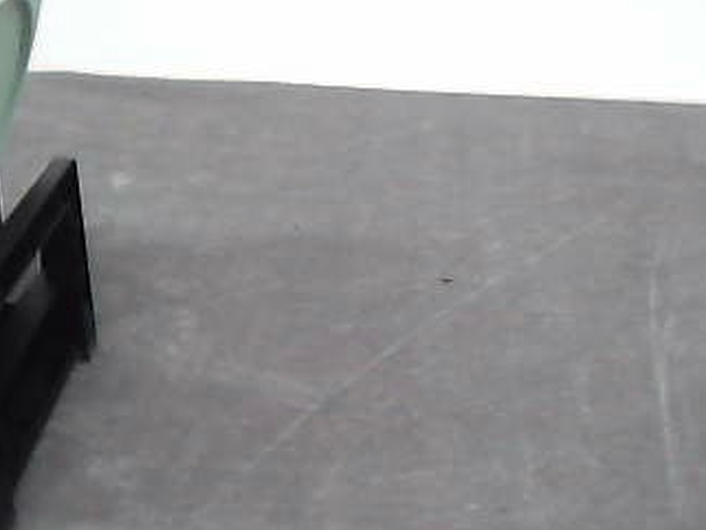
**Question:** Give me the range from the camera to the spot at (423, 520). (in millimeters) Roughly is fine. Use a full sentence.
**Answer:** Measured from the camera, the spot at (423, 520) is 312 mm away.

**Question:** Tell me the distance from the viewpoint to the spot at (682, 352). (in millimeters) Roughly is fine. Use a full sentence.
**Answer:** The spot at (682, 352) sits 413 mm from the camera.

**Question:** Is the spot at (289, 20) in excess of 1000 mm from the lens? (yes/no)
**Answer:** No.

